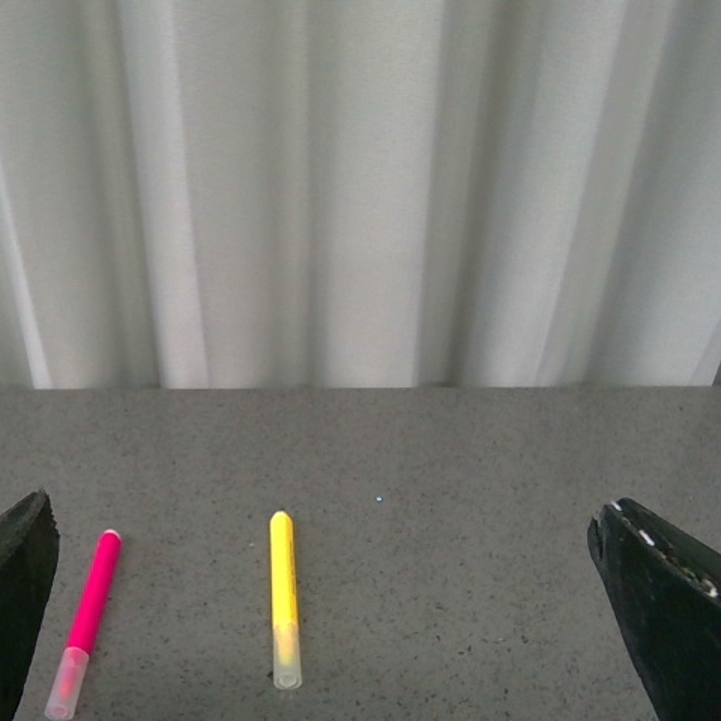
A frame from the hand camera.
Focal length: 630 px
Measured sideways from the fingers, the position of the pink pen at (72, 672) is 12.2 cm to the left.
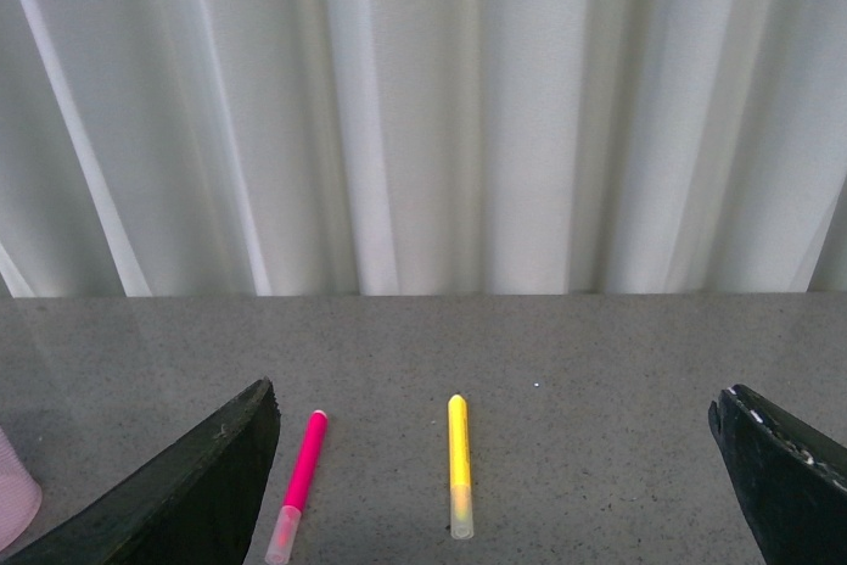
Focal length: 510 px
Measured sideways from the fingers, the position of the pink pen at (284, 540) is 12.3 cm to the left.
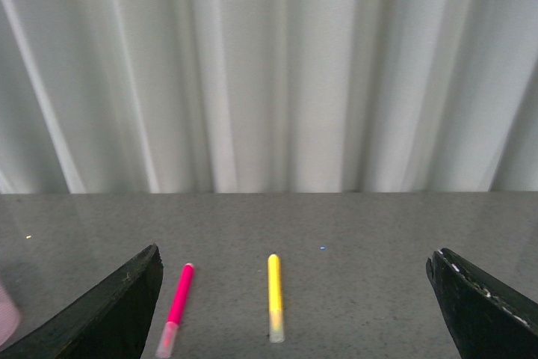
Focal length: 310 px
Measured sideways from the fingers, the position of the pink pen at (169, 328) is 12.4 cm to the left.
